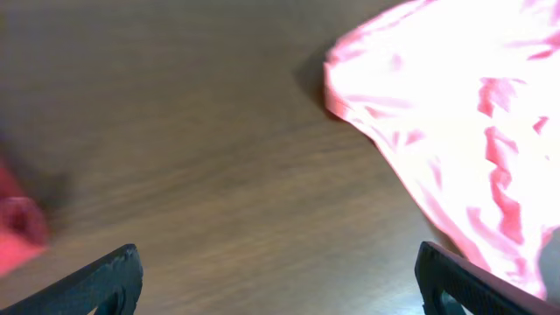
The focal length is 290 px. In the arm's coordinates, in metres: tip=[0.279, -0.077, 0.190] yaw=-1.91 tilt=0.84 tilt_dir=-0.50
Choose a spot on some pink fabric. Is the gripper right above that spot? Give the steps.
Pink fabric: at (442, 73)
Spot straight below the gripper: (243, 264)
Error right in the picture ≈ 0.276 m
Error up in the picture ≈ 0.266 m
Picture right, in the arm's axes = (cos(yaw), sin(yaw)) = (cos(-1.91), sin(-1.91)) = (-0.333, -0.943)
Picture up, in the arm's axes = (-sin(yaw), cos(yaw)) = (0.943, -0.333)
Move = error right · picture right + error up · picture up = 0.276 · (-0.333, -0.943) + 0.266 · (0.943, -0.333) = (0.159, -0.349) m
Target = tip + move = (0.279, -0.077) + (0.159, -0.349) = (0.438, -0.426) m
Distance to move = √(0.159² + (-0.349)²) = 0.384 m
Lined up (within 0.02 m)? 0.384 ≥ 0.02, so no
